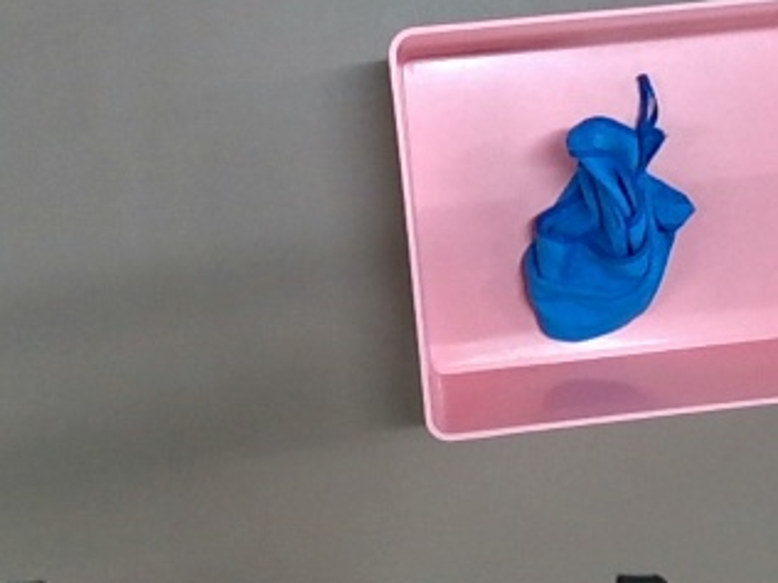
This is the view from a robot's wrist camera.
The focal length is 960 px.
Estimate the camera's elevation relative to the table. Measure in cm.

63.3 cm.

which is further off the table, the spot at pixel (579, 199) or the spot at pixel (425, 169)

The spot at pixel (579, 199).

